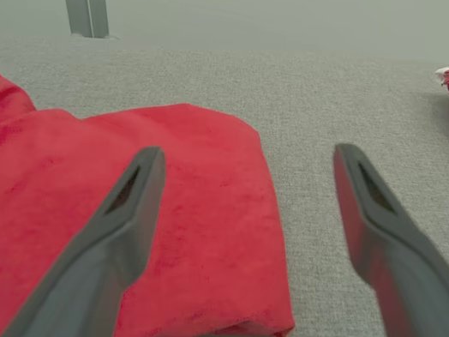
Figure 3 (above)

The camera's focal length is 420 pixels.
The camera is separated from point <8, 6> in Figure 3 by 77.8 cm.
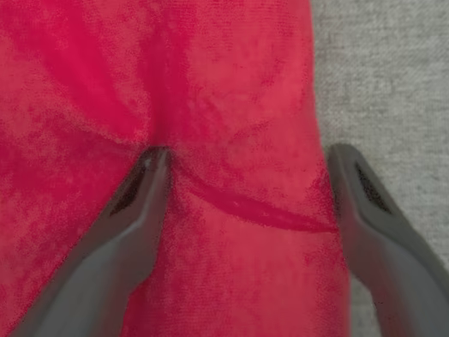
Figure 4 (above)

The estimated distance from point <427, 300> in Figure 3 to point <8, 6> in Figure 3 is 89.9 cm.
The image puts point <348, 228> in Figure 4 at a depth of 8.7 cm.
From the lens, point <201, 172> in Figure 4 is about 10.0 cm away.
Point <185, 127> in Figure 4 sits 9.8 cm from the camera.
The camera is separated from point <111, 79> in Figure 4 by 10.2 cm.
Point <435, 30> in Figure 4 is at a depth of 9.7 cm.
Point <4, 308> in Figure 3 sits 17.9 cm from the camera.
